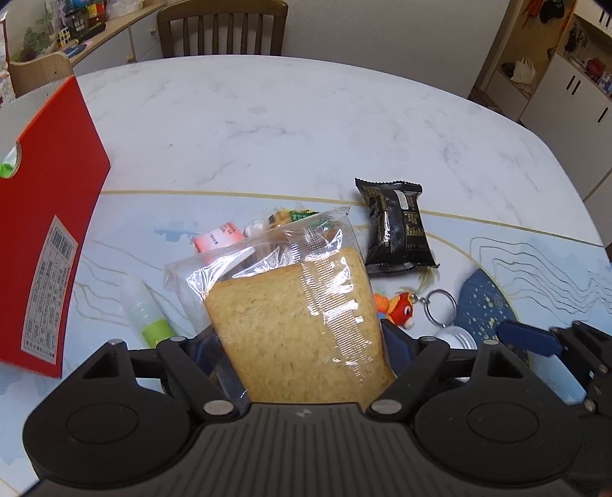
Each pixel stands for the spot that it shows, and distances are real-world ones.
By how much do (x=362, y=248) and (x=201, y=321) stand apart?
0.446 feet

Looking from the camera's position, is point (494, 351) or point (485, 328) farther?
point (485, 328)

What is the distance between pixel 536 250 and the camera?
0.792ft

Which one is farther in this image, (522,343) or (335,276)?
(522,343)

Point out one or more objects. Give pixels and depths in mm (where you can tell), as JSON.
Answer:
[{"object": "red box", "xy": [46, 214]}, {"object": "clear bag", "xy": [295, 325]}, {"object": "pink packet", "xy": [217, 237], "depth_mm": 177}, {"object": "black snack packet", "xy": [396, 226], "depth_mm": 195}]

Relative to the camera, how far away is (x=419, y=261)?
19.8 cm

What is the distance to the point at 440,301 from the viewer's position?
0.199 meters

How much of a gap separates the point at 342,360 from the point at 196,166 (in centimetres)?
20.9

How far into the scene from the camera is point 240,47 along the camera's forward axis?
0.830 m

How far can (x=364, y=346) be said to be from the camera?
12.3cm

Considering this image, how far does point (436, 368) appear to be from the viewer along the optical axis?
76 mm

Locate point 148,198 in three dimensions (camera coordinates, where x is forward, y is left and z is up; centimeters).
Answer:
(21.8, 13.2, 4.8)

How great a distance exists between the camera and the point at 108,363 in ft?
0.257

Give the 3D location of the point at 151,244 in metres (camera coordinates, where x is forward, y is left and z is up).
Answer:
(0.196, 0.115, 0.008)

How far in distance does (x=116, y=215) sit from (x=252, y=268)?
0.530 feet

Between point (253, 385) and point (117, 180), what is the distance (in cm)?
23.0

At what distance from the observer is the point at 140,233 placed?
7.86 inches

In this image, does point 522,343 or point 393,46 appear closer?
point 522,343
